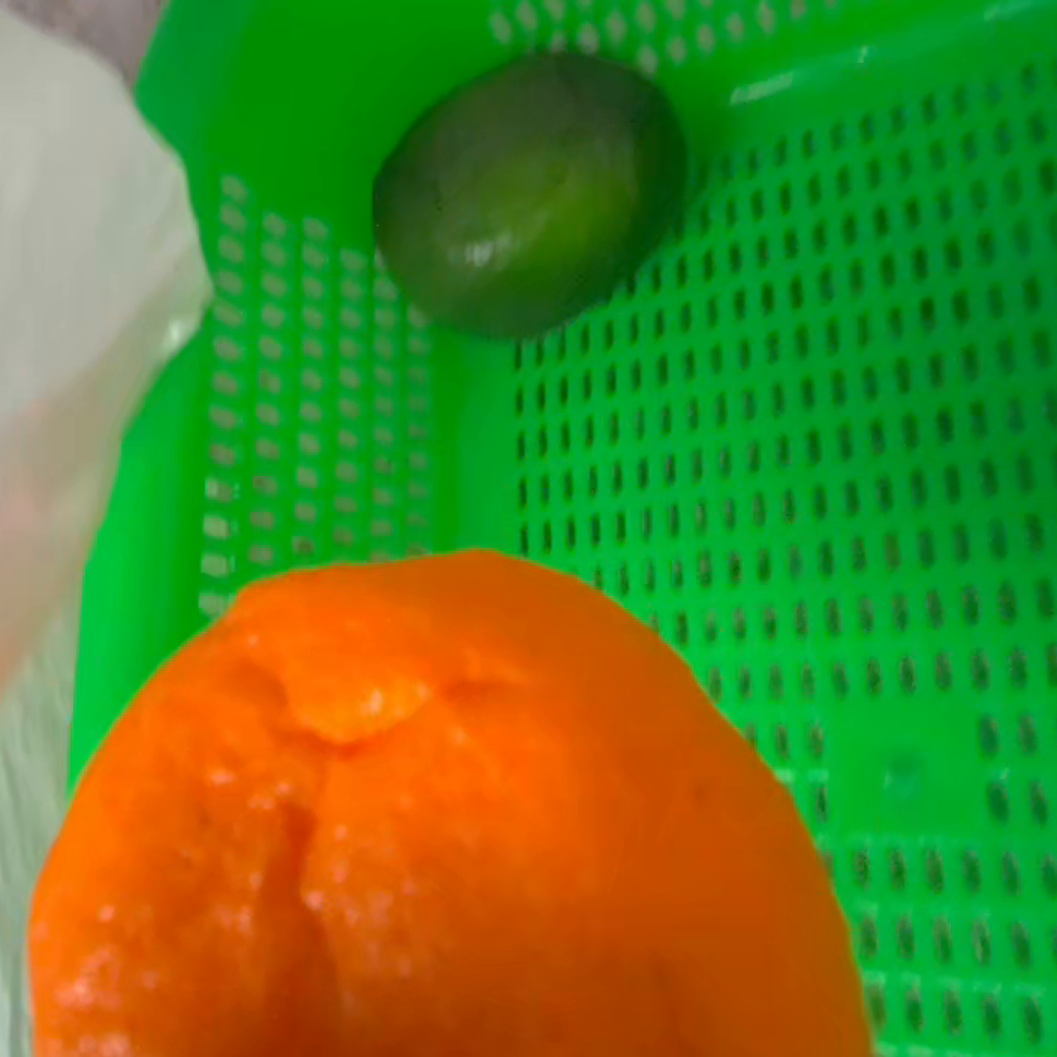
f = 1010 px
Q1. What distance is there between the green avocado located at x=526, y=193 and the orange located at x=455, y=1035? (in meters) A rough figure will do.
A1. Close to 0.18m.

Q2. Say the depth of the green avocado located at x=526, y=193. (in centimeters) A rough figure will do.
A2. The camera is 22cm from the green avocado located at x=526, y=193.

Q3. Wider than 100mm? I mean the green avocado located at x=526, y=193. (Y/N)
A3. N.

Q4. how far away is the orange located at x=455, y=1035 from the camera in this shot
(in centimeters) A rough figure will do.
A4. About 6cm.

